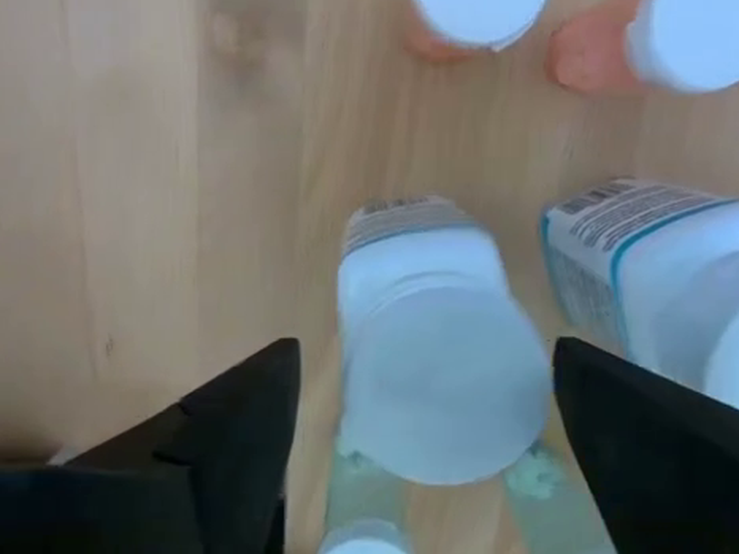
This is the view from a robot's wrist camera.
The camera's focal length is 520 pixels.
The left/right gap between the gripper fingers and the blue-edged label seen at (628, 221) measures 5.3 cm right.
To touch the upright white bottle seen at (440, 354), the robot must shift its gripper 0.2 cm right, 0.9 cm up and 1.2 cm back.
Along the tool axis, the blue-edged label seen at (628, 221) sits beyond the tool tip by 2.8 cm.
In the gripper's frame, the blue-edged label seen at (628, 221) sits relative to its pointing line, up or down, at 2.5 cm up.
